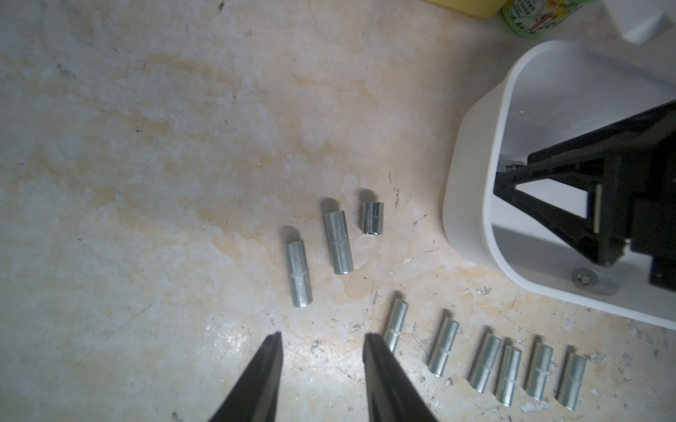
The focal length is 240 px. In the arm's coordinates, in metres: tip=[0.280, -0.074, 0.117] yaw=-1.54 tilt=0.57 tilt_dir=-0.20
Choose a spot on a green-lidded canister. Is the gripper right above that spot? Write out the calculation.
Green-lidded canister: pixel (531, 16)
Spot straight below the gripper: (312, 289)
Gap right in the image ≈ 0.197 m
Gap up in the image ≈ 0.225 m
Image right, in the arm's axes = (cos(yaw), sin(yaw)) = (cos(-1.54), sin(-1.54)) = (0.031, -1.000)
Image up, in the arm's axes = (-sin(yaw), cos(yaw)) = (1.000, 0.031)
Move = gap right · image right + gap up · image up = 0.197 · (0.031, -1.000) + 0.225 · (1.000, 0.031) = (0.231, -0.190) m
Goal = tip + move = (0.280, -0.074) + (0.231, -0.190) = (0.511, -0.264) m
Length of the move = √(0.231² + (-0.190)²) = 0.299 m
Lined up (within 0.02 m)? 0.299 ≥ 0.02, so no
